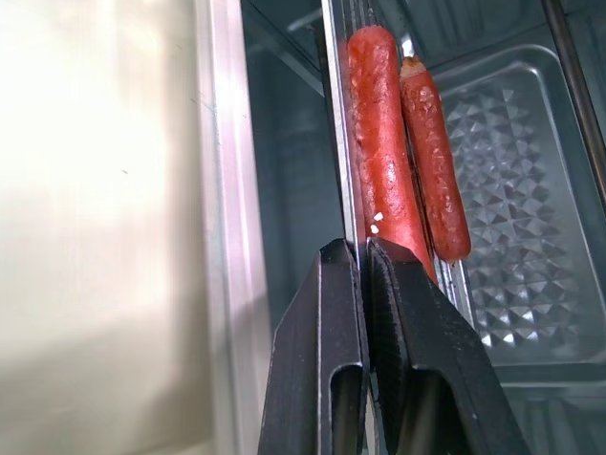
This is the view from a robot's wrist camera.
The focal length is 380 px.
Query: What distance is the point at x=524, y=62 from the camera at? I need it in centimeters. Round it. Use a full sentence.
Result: Seen from the camera, the point at x=524, y=62 lies at a depth of 25 centimeters.
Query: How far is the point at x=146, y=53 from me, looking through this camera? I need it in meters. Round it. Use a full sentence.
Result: The distance from the camera to the point at x=146, y=53 is 0.16 meters.
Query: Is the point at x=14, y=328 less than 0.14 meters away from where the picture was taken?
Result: Yes.
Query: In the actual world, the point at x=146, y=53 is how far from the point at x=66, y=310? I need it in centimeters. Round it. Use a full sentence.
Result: The segment joining the point at x=146, y=53 and the point at x=66, y=310 has a length of 11 centimeters.
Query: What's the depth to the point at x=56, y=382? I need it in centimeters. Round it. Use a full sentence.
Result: Relative to the camera, the point at x=56, y=382 sits at a depth of 11 centimeters.
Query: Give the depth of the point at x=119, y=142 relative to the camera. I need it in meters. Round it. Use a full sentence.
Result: Measured from the camera, the point at x=119, y=142 is 0.15 meters away.
